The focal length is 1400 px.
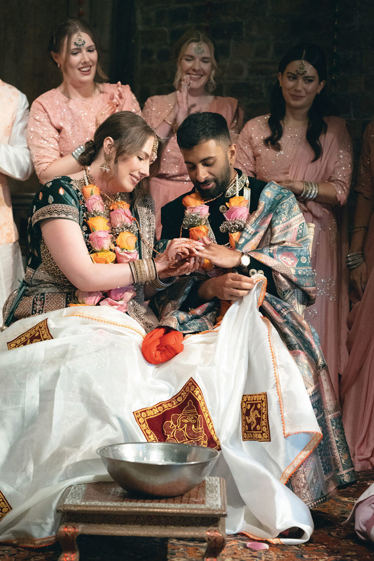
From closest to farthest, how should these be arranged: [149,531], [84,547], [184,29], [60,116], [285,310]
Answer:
[149,531], [84,547], [285,310], [60,116], [184,29]

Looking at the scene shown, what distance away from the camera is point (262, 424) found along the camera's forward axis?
541cm

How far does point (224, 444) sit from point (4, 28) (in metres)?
6.37

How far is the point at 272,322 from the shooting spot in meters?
6.09

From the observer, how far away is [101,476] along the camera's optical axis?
15.5 feet

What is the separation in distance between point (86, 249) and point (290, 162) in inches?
125

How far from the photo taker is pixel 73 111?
874 cm

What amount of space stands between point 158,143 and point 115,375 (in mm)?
1649

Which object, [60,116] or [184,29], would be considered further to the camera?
[184,29]

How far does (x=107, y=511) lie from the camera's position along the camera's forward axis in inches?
163

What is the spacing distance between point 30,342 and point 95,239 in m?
0.64

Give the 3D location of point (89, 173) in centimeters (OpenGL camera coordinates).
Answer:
(-44, 48, -634)

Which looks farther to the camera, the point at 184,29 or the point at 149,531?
the point at 184,29

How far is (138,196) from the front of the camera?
6719mm

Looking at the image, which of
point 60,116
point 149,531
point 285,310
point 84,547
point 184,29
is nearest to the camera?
point 149,531

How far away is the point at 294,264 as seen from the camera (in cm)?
632

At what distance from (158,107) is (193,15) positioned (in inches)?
129

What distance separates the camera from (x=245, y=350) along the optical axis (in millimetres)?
5707

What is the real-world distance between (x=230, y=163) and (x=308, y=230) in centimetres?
56

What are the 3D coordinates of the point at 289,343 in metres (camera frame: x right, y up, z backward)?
(0.43, -0.27, -5.95)

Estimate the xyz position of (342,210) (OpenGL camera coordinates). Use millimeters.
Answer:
(1013, 454, -9109)

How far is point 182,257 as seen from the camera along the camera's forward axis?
20.0ft

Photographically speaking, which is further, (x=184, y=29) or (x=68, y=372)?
(x=184, y=29)
